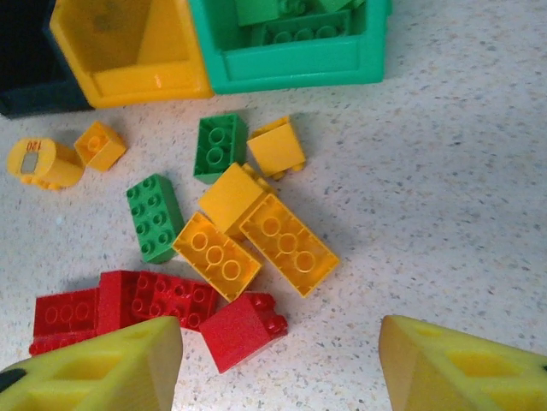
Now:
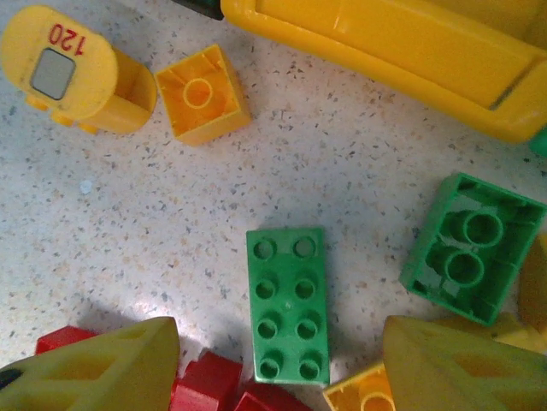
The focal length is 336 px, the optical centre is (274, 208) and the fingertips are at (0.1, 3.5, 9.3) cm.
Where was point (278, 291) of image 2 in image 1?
[144, 211]
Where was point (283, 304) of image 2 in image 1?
[147, 216]
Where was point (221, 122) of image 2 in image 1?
[105, 149]
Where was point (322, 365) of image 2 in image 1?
[170, 234]
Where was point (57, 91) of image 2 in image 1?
[32, 168]
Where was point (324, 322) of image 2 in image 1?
[167, 214]
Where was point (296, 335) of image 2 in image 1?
[155, 226]
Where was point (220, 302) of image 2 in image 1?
[132, 244]
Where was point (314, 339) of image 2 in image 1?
[164, 224]
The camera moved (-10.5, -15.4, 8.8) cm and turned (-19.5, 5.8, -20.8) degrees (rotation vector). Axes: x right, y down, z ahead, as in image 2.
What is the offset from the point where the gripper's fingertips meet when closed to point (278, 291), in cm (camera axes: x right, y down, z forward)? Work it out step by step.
Match in image 1: (144, 211)
Lens distortion: small
With the camera's turn undone = (144, 211) rotated by (19.5, -5.8, 20.8) degrees = (121, 31)
Disparity in y = 31 - 291 = -260 px
Pixels from centre = 31 - 208 = -177 px
Depth = (focal length × move down - pixels from centre × move ahead) / disparity = (336 × (-15.4) - (-177) × 8.8) / (-260) = (-5174.4 - (-1557.6)) / (-260) = -3616.8 / (-260) = 13.9 cm
Right of the camera = (x - centre x) × depth / focal length = (278 - 274) × 13.9 / 336 = 0.2 cm
Down from the camera = (y - centre y) × depth / focal length = (291 - 208) × 13.9 / 336 = 3.4 cm
From the fingertips = (right, down, depth) - fingertips = (0.2, 3.4, 13.9) - (0.1, 3.5, 9.3) = (0.1, -0.1, 4.6) cm
Between the fingers? no
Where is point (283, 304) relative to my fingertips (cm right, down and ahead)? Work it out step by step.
Match in image 1: (147, 216)
Lens distortion: small
With the camera's turn undone = (147, 216) rotated by (19.5, -5.8, 20.8) degrees = (124, 38)
Disparity in y = 38 - 304 = -266 px
Pixels from centre = 38 - 208 = -170 px
Depth = (focal length × move down - pixels from centre × move ahead) / disparity = (336 × (-15.4) - (-170) × 8.8) / (-266) = (-5174.4 - (-1496)) / (-266) = -3678.4 / (-266) = 13.8 cm
Right of the camera = (x - centre x) × depth / focal length = (283 - 274) × 13.8 / 336 = 0.4 cm
Down from the camera = (y - centre y) × depth / focal length = (304 - 208) × 13.8 / 336 = 3.9 cm
From the fingertips = (right, down, depth) - fingertips = (0.4, 3.9, 13.8) - (0.1, 3.5, 9.3) = (0.3, 0.4, 4.5) cm
Between the fingers? no
